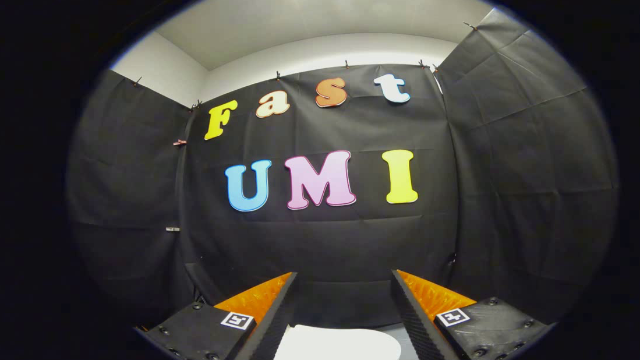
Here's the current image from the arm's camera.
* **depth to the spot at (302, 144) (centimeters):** 104.3
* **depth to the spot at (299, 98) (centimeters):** 115.9
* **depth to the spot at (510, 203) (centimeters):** 44.2
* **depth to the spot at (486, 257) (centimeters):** 52.2
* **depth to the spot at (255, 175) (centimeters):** 106.7
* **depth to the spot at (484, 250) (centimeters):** 54.4
